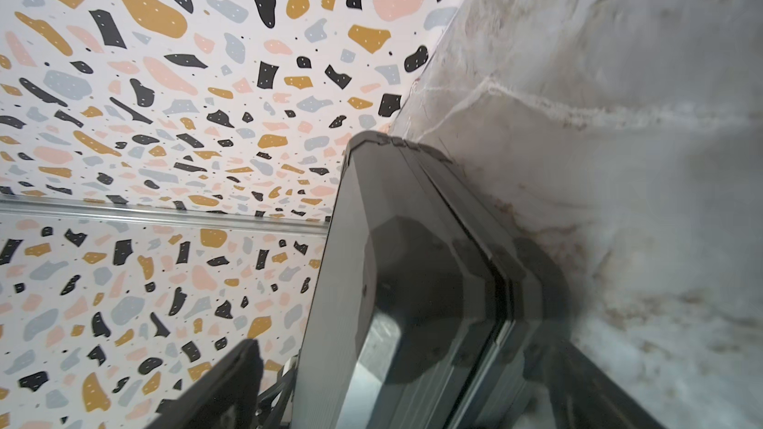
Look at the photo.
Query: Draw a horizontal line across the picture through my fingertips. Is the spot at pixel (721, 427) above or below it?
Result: Below.
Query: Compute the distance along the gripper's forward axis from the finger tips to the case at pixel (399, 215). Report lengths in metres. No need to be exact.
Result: 0.07 meters.
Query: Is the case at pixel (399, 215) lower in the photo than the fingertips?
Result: No.
